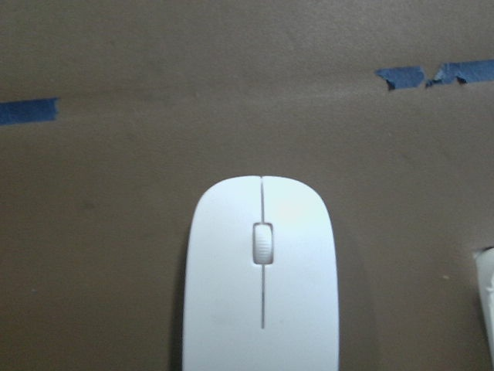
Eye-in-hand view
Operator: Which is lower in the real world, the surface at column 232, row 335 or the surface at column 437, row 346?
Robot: The surface at column 437, row 346
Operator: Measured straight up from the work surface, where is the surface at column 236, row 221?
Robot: 1.9 cm
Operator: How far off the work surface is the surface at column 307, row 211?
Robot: 1.8 cm
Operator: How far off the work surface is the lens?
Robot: 15.6 cm
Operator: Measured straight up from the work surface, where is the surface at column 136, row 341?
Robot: 0.0 cm
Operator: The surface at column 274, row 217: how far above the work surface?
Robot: 1.9 cm
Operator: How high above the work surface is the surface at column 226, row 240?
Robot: 2.1 cm
